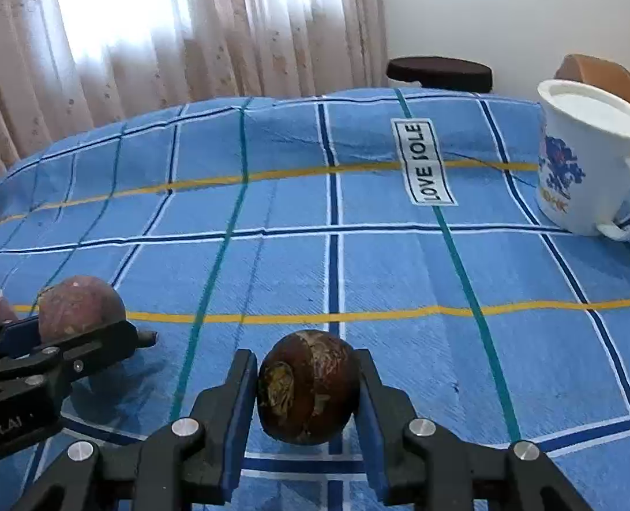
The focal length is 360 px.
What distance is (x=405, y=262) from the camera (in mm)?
209

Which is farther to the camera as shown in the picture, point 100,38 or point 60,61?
point 100,38

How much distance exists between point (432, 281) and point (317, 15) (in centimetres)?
194.1

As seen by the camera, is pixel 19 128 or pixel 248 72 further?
pixel 248 72

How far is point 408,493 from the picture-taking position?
0.06 metres

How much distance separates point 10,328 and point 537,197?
0.37 m

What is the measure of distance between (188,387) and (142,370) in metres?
0.03

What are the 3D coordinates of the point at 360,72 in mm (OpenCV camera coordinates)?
(290, -1140, 1982)

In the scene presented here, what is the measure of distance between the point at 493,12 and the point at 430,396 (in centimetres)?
238.6

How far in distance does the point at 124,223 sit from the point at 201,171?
8.8 centimetres

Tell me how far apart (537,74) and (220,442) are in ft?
8.01

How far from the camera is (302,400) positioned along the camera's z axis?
0.10 metres

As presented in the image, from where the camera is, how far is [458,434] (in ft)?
0.40

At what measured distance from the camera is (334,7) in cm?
162.5

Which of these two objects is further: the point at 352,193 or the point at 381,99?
the point at 381,99

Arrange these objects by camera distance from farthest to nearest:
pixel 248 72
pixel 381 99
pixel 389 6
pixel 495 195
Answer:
pixel 389 6 > pixel 248 72 > pixel 381 99 > pixel 495 195

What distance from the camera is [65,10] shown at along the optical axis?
27.02 inches

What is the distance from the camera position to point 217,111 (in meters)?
0.33

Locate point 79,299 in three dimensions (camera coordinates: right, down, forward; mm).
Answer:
(-107, 19, 135)

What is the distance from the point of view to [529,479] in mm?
54

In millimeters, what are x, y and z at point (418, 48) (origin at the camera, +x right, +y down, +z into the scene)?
(705, -1390, 2014)

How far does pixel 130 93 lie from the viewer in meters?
1.04

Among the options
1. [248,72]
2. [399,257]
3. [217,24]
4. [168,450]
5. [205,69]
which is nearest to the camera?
[168,450]
